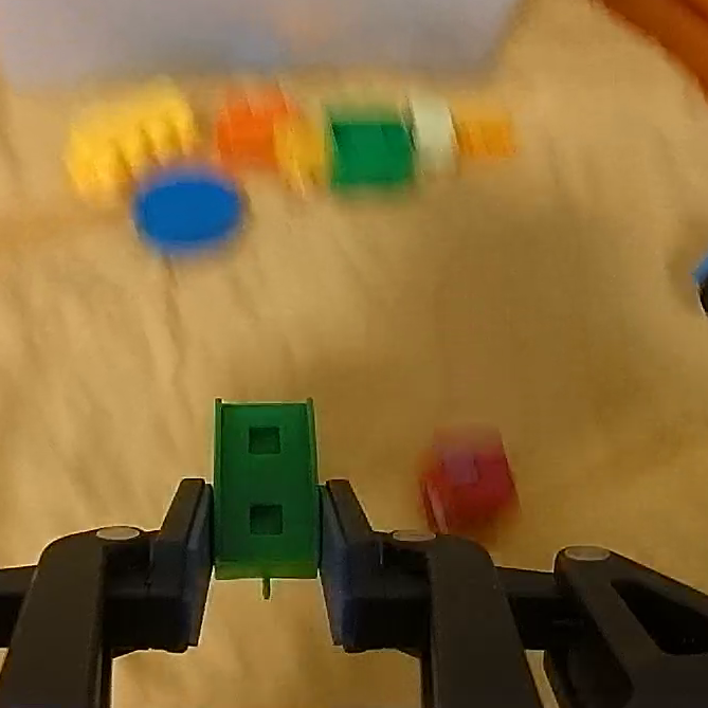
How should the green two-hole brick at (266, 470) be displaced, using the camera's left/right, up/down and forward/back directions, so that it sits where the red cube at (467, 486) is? right by 5.3 centimetres, then down by 1.5 centimetres, then forward by 5.2 centimetres
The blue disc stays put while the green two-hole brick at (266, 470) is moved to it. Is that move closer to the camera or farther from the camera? farther
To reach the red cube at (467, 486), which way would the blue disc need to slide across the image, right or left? right
